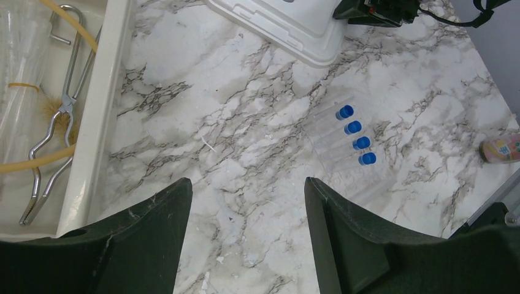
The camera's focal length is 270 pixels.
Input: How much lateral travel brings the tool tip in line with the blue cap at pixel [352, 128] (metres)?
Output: right: 0.107
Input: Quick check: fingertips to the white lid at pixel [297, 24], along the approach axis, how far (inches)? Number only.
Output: 11.8
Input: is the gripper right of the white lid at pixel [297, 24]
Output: Nope.
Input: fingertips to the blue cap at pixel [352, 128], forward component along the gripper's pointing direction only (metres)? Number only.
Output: 0.122
